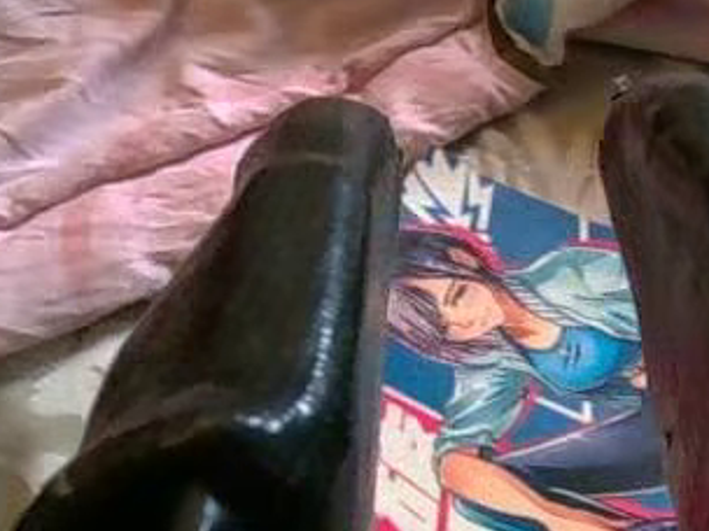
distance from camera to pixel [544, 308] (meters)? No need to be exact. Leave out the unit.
0.29
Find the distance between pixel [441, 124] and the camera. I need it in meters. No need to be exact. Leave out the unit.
0.34
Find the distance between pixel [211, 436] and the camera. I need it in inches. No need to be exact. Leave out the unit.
3
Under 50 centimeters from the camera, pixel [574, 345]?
Yep.
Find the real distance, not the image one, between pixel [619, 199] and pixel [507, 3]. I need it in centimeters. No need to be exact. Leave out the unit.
27
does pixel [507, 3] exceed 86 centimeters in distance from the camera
Nope.
